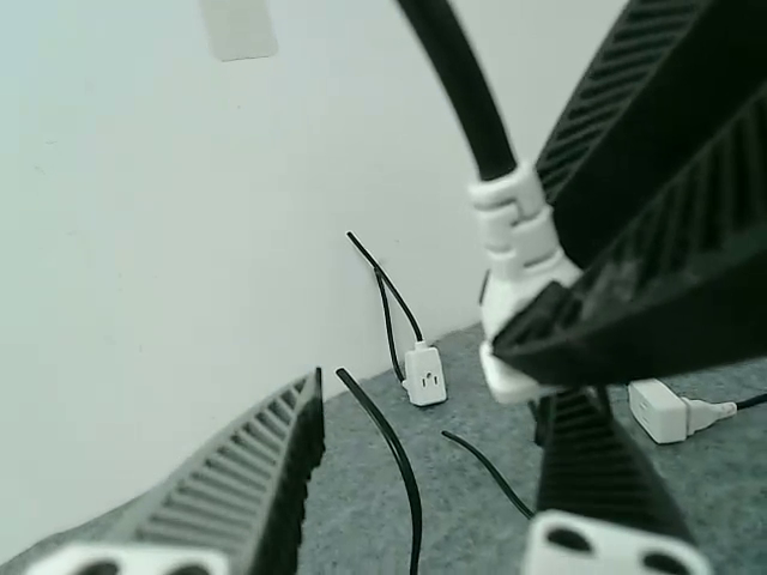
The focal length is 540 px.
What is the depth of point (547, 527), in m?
0.079
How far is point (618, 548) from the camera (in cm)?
7.3
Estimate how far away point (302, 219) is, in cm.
51.9
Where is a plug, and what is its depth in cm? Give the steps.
Location: (424, 377)
Opposite edges: (417, 342), (427, 404)
Size in pixels = √((427 - 417)² + (404 - 342)²) = 63 px
True size ≈ 5.8 cm
Depth = focal length · true size / size in pixels = 540 · 5.8 / 63 = 49.7 cm
